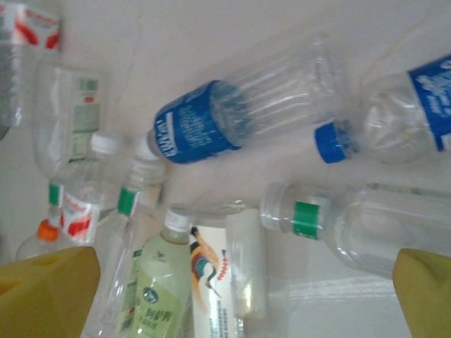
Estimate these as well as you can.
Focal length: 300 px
To grasp the white-capped bottle located at (x=364, y=223), the jaws have to slide right.
In the gripper's frame, the blue-labelled bottle located at (x=420, y=113) sits relative to its pointing line, up or down, at 15 mm up.
The along-axis distance from the fingertips to the white-capped bottle located at (x=364, y=223) works out to 98 mm.
The blue-labelled bottle located at (x=420, y=113) lies ahead of the gripper tips, along the gripper axis, by 102 mm.
The left/right gap between the gripper fingers and the blue-labelled bottle located at (x=420, y=113) measures 104 mm right.
